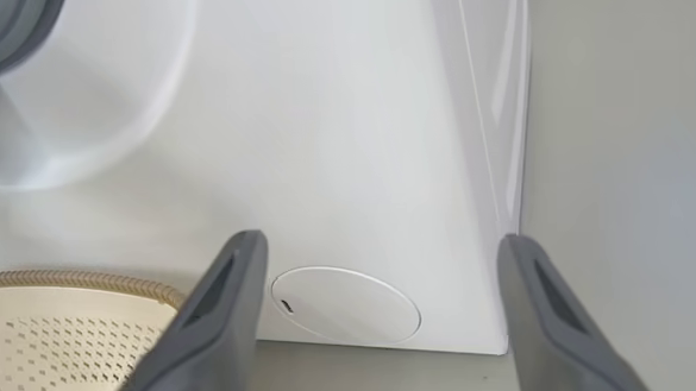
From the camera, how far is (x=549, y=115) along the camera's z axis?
0.590 meters

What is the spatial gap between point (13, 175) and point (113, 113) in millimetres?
117

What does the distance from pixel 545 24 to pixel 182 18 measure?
554 millimetres

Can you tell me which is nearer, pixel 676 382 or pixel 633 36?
pixel 676 382

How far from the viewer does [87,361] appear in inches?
20.83

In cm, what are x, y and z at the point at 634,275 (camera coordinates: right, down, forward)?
(22.4, 6.2, 45.1)

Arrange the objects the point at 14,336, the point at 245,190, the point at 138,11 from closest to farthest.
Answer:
the point at 138,11 < the point at 245,190 < the point at 14,336

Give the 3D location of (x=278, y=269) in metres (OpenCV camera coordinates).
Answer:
(-0.046, 0.048, 0.393)

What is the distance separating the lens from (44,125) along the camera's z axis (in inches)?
14.30

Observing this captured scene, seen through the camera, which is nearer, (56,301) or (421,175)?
(421,175)

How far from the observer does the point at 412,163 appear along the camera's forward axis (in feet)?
0.938

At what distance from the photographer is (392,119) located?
0.878 ft

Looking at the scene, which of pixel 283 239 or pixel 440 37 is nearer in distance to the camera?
pixel 440 37

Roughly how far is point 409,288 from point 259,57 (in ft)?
0.615

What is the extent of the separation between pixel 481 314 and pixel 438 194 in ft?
0.395

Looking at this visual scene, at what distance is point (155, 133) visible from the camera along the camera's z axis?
313 mm

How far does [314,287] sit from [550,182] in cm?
25.9

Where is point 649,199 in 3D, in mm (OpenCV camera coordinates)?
(259, 3, 491)

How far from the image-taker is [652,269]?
0.449 meters

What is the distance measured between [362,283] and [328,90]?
16.2 cm

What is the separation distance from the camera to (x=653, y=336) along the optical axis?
16.36 inches

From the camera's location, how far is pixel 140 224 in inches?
15.32

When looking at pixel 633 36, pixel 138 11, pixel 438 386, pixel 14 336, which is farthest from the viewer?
pixel 633 36
